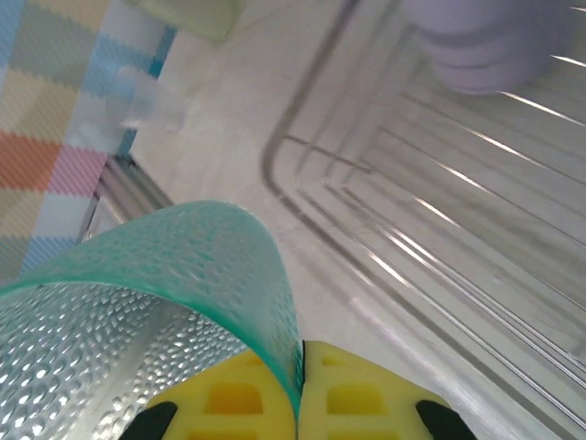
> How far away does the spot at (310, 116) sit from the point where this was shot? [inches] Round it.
roughly 15 inches
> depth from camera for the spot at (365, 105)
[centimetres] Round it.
roughly 34 centimetres
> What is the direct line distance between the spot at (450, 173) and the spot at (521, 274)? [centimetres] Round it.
roughly 9 centimetres
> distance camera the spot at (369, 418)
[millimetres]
roughly 58 millimetres
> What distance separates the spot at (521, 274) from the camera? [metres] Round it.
roughly 0.26 metres
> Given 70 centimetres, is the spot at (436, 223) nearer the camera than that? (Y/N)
Y
